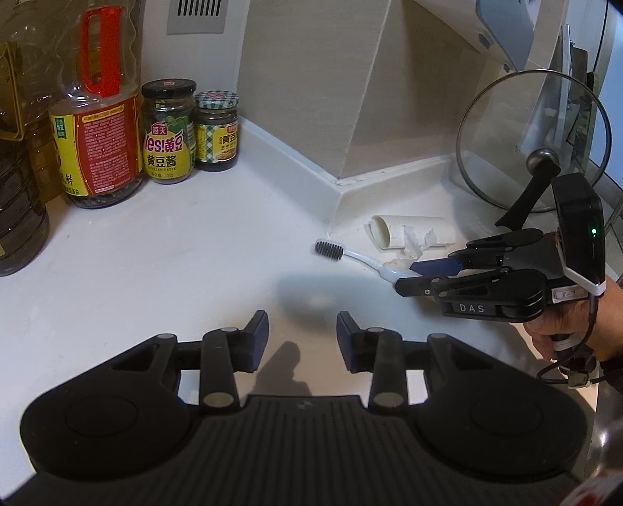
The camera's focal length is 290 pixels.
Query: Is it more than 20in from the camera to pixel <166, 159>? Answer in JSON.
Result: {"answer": false}
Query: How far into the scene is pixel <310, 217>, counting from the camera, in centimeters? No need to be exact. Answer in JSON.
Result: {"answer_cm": 33}
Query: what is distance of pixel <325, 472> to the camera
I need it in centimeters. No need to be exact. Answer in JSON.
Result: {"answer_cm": 4}
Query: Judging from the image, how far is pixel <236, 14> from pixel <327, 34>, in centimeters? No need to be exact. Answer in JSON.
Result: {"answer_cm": 17}
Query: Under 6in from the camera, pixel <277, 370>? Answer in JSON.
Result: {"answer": false}
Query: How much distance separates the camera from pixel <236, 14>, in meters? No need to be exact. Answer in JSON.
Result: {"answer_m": 0.29}
